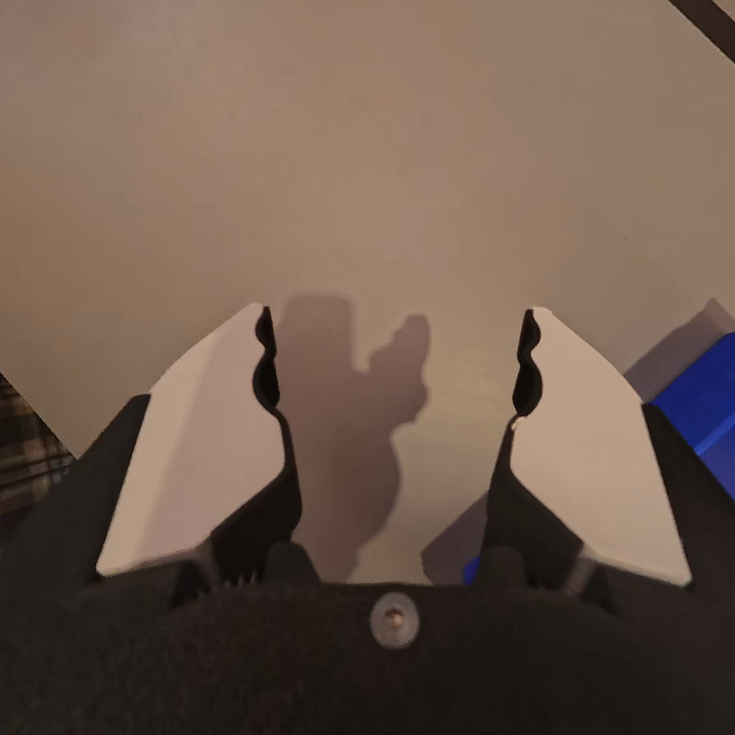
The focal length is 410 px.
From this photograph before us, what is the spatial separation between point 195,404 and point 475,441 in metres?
0.252

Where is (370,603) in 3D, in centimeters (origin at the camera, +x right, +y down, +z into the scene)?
(0.1, 2.9, 5.3)

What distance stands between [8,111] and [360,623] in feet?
1.512

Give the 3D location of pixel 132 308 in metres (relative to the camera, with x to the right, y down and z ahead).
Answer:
(-0.177, -0.048, 0.328)

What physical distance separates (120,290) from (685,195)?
440 millimetres

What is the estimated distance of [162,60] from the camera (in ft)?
1.053

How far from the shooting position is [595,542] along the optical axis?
0.062 metres

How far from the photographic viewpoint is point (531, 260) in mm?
299

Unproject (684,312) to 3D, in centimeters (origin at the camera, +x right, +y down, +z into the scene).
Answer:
(24.1, -4.3, 29.0)

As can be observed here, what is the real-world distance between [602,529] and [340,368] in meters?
0.259

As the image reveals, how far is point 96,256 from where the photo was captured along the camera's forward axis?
329 millimetres

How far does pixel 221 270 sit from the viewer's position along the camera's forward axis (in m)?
0.321

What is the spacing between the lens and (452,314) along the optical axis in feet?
1.004

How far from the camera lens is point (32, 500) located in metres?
0.346

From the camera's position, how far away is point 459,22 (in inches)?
11.77

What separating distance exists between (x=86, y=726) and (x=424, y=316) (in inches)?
11.11

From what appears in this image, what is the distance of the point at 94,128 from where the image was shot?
32.7 centimetres
